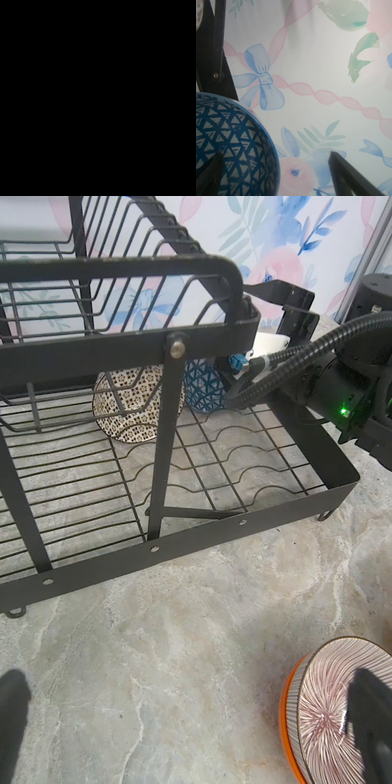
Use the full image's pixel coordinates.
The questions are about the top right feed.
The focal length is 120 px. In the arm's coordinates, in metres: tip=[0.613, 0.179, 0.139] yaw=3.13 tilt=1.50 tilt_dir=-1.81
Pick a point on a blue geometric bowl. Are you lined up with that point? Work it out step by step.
Blue geometric bowl: at (200, 141)
Spot straight below the gripper: (268, 159)
Error right in the image ≈ 0.000 m
Error up in the image ≈ 0.028 m
Image right, in the arm's axes = (cos(yaw), sin(yaw)) = (cos(3.13), sin(3.13)) = (-1.000, 0.012)
Image up, in the arm's axes = (-sin(yaw), cos(yaw)) = (-0.012, -1.000)
Move = error right × image right + error up × image up = 0.000 × (-1.000, 0.012) + 0.028 × (-0.012, -1.000) = (0.000, -0.028) m
New position = tip + move = (0.613, 0.179) + (0.000, -0.028) = (0.613, 0.151) m
Distance to move = √(0.000² + (-0.028)²) = 0.028 m
Lined up (within 0.02 m)? 0.028 ≥ 0.02, so no
